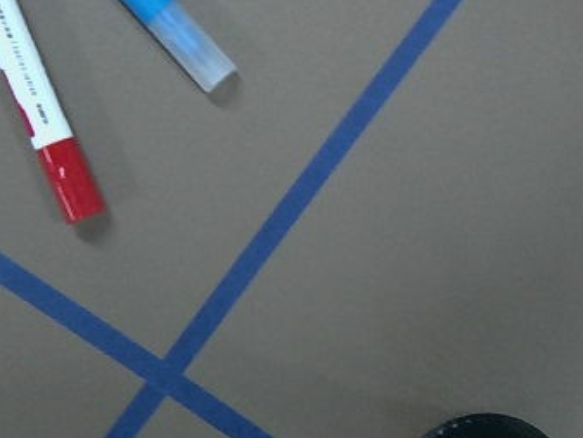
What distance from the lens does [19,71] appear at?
30.3cm

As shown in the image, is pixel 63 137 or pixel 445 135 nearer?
pixel 63 137

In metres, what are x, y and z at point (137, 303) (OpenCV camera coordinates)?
(-0.061, 0.033, 0.323)

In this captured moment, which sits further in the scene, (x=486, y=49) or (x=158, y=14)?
(x=486, y=49)

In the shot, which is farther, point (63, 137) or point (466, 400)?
point (466, 400)

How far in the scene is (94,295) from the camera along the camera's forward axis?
32.1 cm

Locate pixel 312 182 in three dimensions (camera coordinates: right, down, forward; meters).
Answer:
(0.008, -0.015, 0.324)

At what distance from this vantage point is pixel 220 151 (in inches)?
12.63

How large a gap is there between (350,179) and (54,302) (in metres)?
0.126

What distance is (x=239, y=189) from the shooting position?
0.322 m

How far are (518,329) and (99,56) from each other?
0.204 m

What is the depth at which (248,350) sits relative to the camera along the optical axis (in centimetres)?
32.7

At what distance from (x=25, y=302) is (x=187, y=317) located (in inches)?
2.46

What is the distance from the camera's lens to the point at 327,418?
33.1 centimetres

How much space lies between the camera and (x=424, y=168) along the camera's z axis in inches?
12.87

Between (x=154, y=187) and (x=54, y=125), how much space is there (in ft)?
0.146

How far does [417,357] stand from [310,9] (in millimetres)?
149

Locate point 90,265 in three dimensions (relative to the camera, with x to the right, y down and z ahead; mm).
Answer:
(-78, 18, 320)

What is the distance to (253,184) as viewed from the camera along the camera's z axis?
32.3 centimetres

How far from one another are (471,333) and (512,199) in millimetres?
58

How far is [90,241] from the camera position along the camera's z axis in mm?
320
